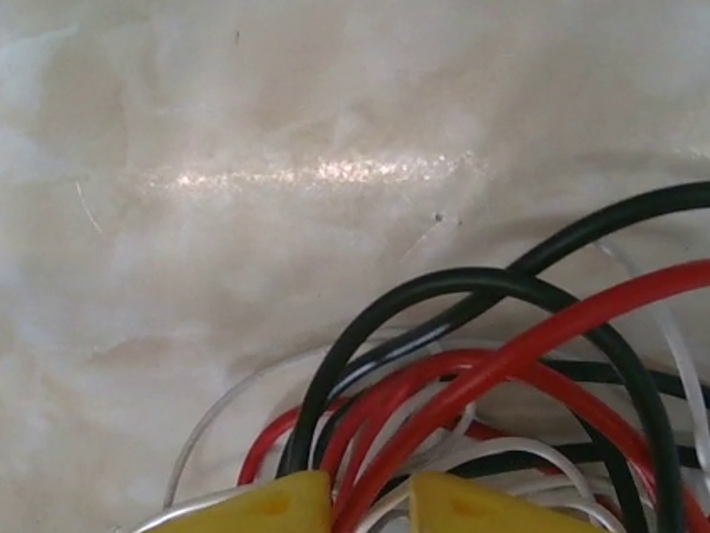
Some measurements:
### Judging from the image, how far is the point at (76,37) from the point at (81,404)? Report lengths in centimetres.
Approx. 7.8 cm

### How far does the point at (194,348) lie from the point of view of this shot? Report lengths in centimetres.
Approx. 13.6 cm

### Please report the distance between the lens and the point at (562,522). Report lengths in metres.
Approx. 0.075 m

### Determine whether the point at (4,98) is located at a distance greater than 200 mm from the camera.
No

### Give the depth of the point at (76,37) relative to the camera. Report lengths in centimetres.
Approx. 12.9 cm

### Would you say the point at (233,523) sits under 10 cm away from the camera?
Yes

